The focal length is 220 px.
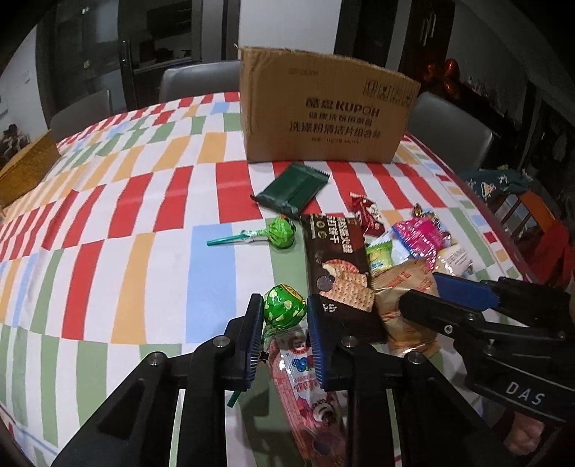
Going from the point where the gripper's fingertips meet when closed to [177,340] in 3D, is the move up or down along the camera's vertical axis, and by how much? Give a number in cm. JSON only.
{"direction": "down", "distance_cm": 3.4}

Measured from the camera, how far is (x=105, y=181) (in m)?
0.24

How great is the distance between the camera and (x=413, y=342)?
11.9 centimetres

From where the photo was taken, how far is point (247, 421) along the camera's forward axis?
4.13 inches

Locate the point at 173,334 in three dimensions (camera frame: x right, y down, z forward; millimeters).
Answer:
(-80, 65, 135)

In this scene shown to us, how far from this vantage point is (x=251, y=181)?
24.8 cm

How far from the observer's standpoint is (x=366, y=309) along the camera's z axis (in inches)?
5.76

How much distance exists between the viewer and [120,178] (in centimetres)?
24.6

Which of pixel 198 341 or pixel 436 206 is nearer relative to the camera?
pixel 198 341

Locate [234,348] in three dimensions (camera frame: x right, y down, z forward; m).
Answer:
(-0.019, 0.040, 0.077)

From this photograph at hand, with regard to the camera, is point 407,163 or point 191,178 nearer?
point 191,178

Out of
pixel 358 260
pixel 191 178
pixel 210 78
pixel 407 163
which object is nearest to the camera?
pixel 358 260

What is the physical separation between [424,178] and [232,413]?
0.40 meters

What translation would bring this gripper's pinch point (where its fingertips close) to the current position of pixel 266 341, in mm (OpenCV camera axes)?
(-12, 30, 6)

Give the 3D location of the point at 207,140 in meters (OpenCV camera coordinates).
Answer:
(-0.124, -0.167, 0.314)

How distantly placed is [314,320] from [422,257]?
13.5cm

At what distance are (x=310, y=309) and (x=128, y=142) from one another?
1.472 ft

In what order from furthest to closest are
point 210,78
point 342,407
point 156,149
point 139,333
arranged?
point 210,78 → point 156,149 → point 139,333 → point 342,407

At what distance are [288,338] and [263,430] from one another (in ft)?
0.22

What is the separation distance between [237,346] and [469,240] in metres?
0.32

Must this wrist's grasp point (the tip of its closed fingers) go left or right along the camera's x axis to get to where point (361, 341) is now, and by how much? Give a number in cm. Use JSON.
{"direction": "right", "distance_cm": 3.0}

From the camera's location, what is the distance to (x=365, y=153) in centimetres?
29.0

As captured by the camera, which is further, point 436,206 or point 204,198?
point 436,206

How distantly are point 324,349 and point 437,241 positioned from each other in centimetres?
17.4

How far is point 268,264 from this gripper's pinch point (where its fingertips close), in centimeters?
5.5

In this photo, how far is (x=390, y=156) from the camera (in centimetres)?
30.2

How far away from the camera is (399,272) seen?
0.14 metres
